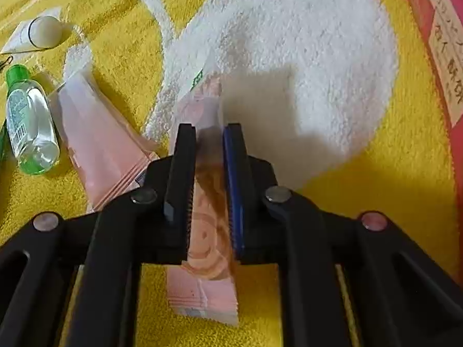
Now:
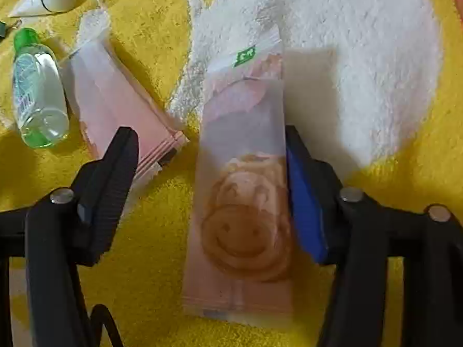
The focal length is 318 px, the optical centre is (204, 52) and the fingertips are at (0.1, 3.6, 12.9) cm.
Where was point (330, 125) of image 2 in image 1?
[287, 141]
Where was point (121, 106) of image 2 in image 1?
[103, 133]
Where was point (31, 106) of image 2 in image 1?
[25, 137]
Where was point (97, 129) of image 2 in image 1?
[83, 154]
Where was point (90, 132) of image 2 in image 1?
[77, 157]
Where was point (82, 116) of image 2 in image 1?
[70, 144]
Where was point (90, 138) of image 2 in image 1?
[77, 163]
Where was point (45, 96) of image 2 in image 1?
[36, 127]
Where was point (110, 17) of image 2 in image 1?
[92, 51]
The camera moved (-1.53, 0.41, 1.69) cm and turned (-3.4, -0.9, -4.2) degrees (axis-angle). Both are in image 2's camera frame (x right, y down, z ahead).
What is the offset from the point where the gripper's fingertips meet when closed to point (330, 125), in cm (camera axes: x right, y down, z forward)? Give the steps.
Match in image 1: (287, 141)
Lens distortion: too large to triangulate
Depth by eye ~ 12.1 cm
Right of the camera ~ 5.2 cm
Down from the camera ~ 3.0 cm
From the fingertips = (right, down, depth) - fingertips = (5.2, 3.0, 12.1) - (0.1, 3.6, 12.9) = (5.1, -0.6, -0.8) cm
Between the fingers? no
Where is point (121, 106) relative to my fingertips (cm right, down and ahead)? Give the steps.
Match in image 1: (103, 133)
Lens distortion: too large to triangulate
Depth by eye ~ 14.9 cm
Right of the camera = (x - centre x) * depth / focal length = (121 - 204) * 14.9 / 318 = -3.9 cm
Down from the camera = (y - centre y) * depth / focal length = (106 - 52) * 14.9 / 318 = 2.5 cm
From the fingertips = (right, down, depth) - fingertips = (-3.9, 2.5, 14.9) - (0.1, 3.6, 12.9) = (-4.0, -1.1, 2.0) cm
Between the fingers? no
